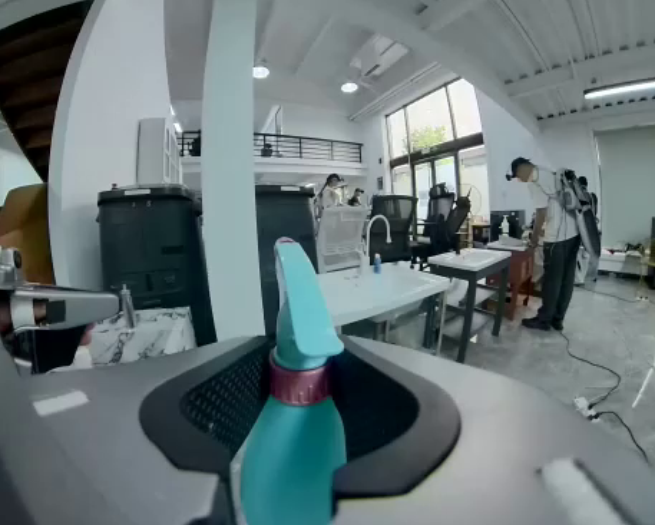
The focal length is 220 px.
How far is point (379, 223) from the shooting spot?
1.799 meters

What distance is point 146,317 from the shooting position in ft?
2.144

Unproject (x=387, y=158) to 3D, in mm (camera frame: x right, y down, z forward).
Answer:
(1971, -3246, 6289)

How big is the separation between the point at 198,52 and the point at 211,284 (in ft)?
20.132

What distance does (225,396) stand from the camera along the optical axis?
2.61 inches

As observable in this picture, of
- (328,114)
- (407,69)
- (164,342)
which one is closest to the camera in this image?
(164,342)

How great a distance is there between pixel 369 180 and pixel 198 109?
5.798 m

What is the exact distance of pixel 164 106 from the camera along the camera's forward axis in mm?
2060

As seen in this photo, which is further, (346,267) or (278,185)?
(346,267)

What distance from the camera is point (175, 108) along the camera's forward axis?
410.3 centimetres

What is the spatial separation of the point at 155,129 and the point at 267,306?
1976 mm

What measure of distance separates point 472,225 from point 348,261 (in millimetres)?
4094

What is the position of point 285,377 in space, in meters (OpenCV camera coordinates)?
(-0.017, 0.050, 0.088)

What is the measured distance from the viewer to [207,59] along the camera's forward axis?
576 millimetres

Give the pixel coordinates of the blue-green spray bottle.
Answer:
(287, 468)

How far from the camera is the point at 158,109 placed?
1.836 m

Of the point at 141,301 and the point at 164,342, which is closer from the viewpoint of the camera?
the point at 164,342

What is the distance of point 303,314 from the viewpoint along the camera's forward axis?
3.43 inches
